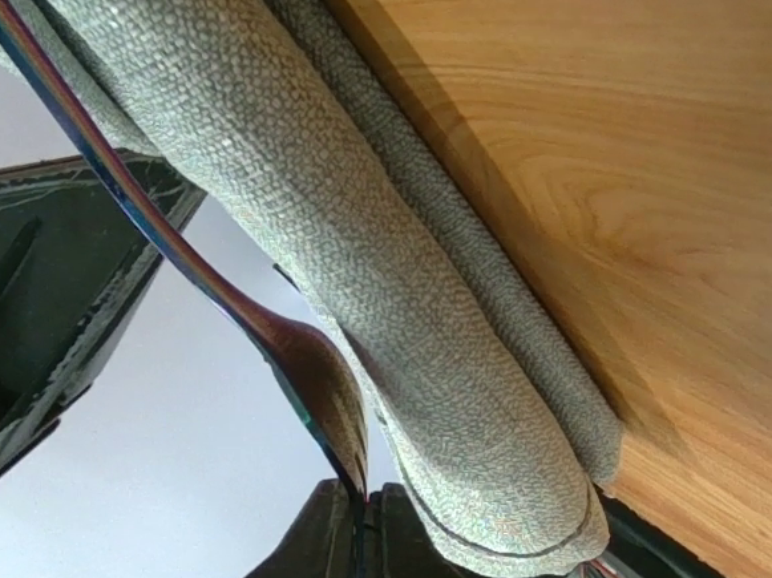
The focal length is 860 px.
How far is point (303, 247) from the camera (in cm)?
12.5
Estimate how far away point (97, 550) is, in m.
0.688
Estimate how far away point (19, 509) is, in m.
0.643
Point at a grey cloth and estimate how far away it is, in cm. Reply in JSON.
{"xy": [199, 64], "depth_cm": 10.8}
